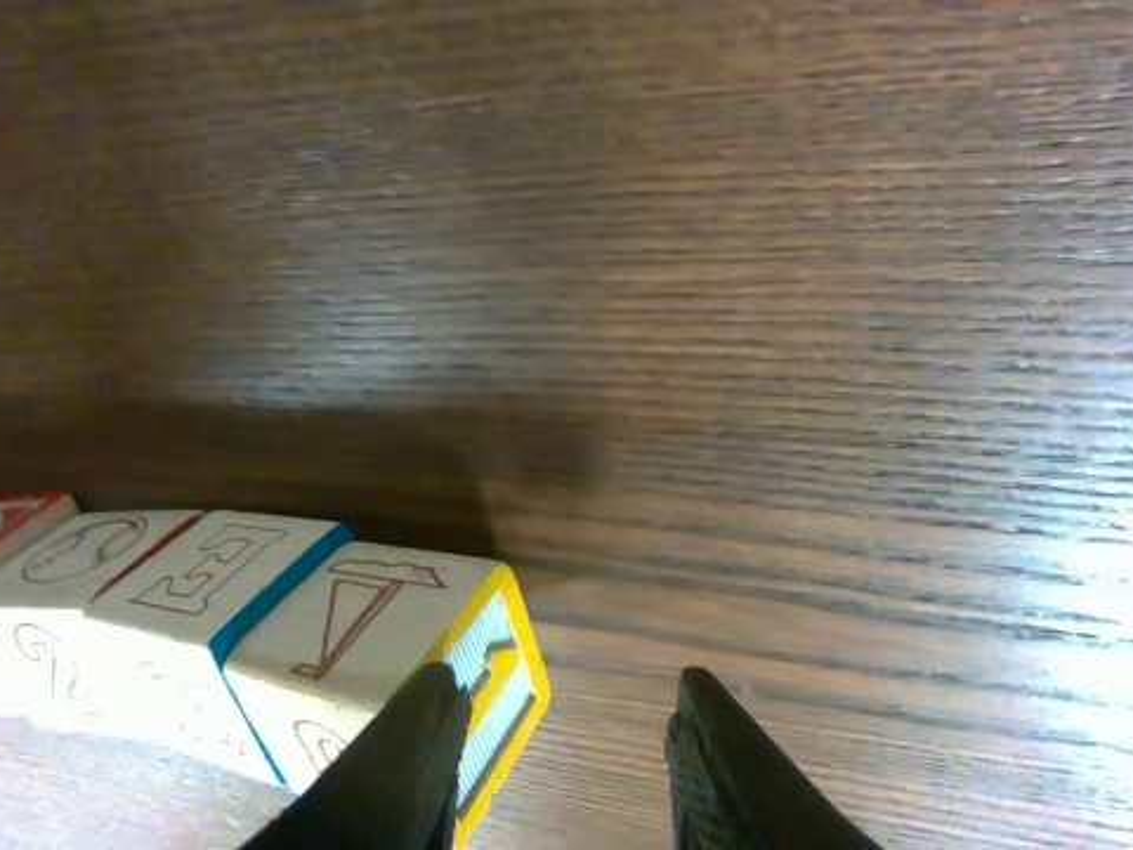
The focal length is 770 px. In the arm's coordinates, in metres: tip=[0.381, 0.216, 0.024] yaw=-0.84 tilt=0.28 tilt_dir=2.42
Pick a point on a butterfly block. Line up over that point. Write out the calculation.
Butterfly block: at (395, 610)
Going straight down, the gripper lands at: (616, 554)
Gap right in the image: about -0.029 m
Gap up in the image: about -0.004 m
Image right, in the arm's axes = (cos(yaw), sin(yaw)) = (cos(-0.84), sin(-0.84)) = (0.667, -0.745)
Image up, in the arm's axes = (-sin(yaw), cos(yaw)) = (0.745, 0.667)
Move = gap right * image right + gap up * image up = -0.029 * (0.667, -0.745) + (-0.004) * (0.745, 0.667) = (-0.022, 0.019) m
Target = tip + move = (0.381, 0.216) + (-0.022, 0.019) = (0.359, 0.235) m
Length of the move = sqrt((-0.022)^2 + 0.019^2) = 0.029 m
Lined up already (within 0.02 m)? 0.029 >= 0.02, so no
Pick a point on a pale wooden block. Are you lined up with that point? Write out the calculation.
Pale wooden block: at (171, 622)
Going straight down, the gripper lands at: (616, 554)
Gap right in the image: about -0.063 m
Gap up in the image: about -0.007 m
Image right, in the arm's axes = (cos(yaw), sin(yaw)) = (cos(-0.84), sin(-0.84)) = (0.667, -0.745)
Image up, in the arm's axes = (-sin(yaw), cos(yaw)) = (0.745, 0.667)
Move = gap right * image right + gap up * image up = -0.063 * (0.667, -0.745) + (-0.007) * (0.745, 0.667) = (-0.047, 0.042) m
Target = tip + move = (0.381, 0.216) + (-0.047, 0.042) = (0.334, 0.258) m
Length of the move = sqrt((-0.047)^2 + 0.042^2) = 0.063 m
Lined up (within 0.02 m)? 0.063 >= 0.02, so no
